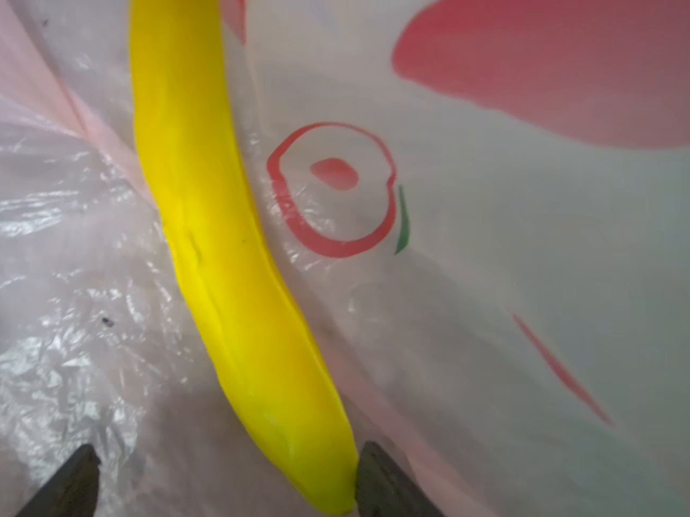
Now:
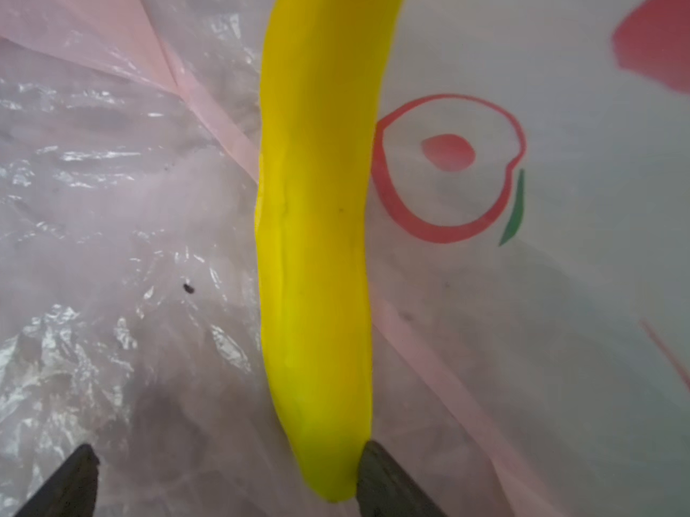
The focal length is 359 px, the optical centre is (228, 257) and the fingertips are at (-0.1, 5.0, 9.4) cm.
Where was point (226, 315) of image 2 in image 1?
[145, 343]
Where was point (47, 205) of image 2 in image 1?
out of view
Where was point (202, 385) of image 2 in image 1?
[126, 413]
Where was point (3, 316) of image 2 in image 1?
out of view
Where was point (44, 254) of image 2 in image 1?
out of view
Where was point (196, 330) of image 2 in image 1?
[117, 360]
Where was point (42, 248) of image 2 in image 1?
out of view
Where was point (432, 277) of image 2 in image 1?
[343, 290]
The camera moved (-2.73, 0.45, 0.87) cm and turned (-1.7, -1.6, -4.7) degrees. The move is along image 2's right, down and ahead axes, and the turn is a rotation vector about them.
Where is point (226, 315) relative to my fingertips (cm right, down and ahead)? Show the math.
In image 1: (145, 343)
Lens distortion: small
Corrected for the turn = (145, 343) rotated by (1.7, 1.6, 4.7) degrees = (150, 325)
Disparity in x = 150 − 226 = -76 px
Pixels from centre = 150 − 228 = -78 px
Depth = (focal length × move right − pixels from centre × move ahead) ÷ disparity = (359 × (-2.73) − (-78) × 0.87) ÷ (-76) = (-980.07 − (-67.86)) ÷ (-76) = -912.21 ÷ (-76) = 12.0 cm
Right of the camera = (x − centre x) × depth ÷ focal length = (226 − 228) × 12.0 ÷ 359 = -0.1 cm
Down from the camera = (y − centre y) × depth ÷ focal length = (315 − 257) × 12.0 ÷ 359 = 1.9 cm
From the fingertips = (right, down, depth) − fingertips = (-0.1, 1.9, 12.0) − (-0.1, 5.0, 9.4) = (0.0, -3.1, 2.6) cm
Between the fingers? no
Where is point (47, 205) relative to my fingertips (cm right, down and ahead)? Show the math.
In image 1: out of view, so can't triangulate
Estimated depth ≈ 11.9 cm
Right of the camera = (x − centre x) × depth ÷ focal length = (47 − 228) × 11.9 ÷ 359 = -6.0 cm
Down from the camera = (y − centre y) × depth ÷ focal length = (205 − 257) × 11.9 ÷ 359 = -1.7 cm
From the fingertips = (right, down, depth) − fingertips = (-6.0, -1.7, 11.9) − (-0.1, 5.0, 9.4) = (-5.9, -6.7, 2.5) cm
Between the fingers? no
